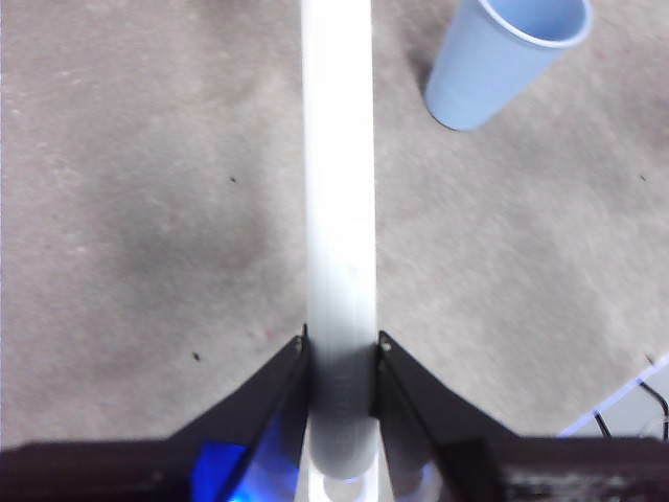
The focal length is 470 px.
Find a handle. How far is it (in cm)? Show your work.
Pixel: (338, 208)
Edges: (306, 251), (374, 250)
Apparent size = sqrt((374 - 306)^2 + (251 - 250)^2) = 68 px
True size ≈ 1.7 cm
Depth = focal length * true size / apparent size = 470 * 1.7 / 68 = 11.8 cm
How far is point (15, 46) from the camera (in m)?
0.328
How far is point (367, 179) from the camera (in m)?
0.117
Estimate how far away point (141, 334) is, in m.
0.277
